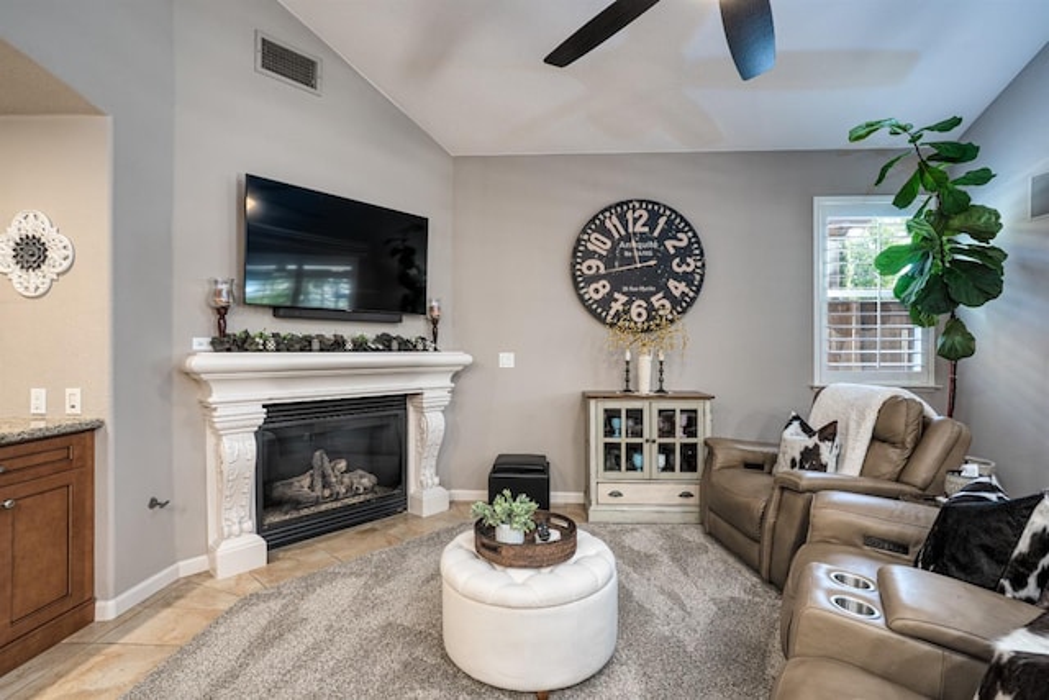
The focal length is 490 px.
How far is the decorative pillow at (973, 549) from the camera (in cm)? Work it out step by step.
Endpoints: (1041, 492), (997, 592)
Real size ~ 32.8 cm
Apparent size = sqrt((1041 - 997)**2 + (592 - 492)**2) = 109 px
Distance = focal length * real size / apparent size = 490 * 32.8 / 109 = 147.4 cm
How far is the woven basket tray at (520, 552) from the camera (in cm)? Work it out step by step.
Endpoints: (473, 539), (577, 539)
Real size ~ 39.9 cm
Apparent size = 577 - 473 = 104 px
Distance = focal length * real size / apparent size = 490 * 39.9 / 104 = 188.0 cm
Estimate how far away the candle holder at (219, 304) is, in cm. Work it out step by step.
Endpoints: (221, 278), (221, 338)
Real size ~ 32.5 cm
Apparent size = 338 - 278 = 60 px
Distance = focal length * real size / apparent size = 490 * 32.5 / 60 = 265.4 cm
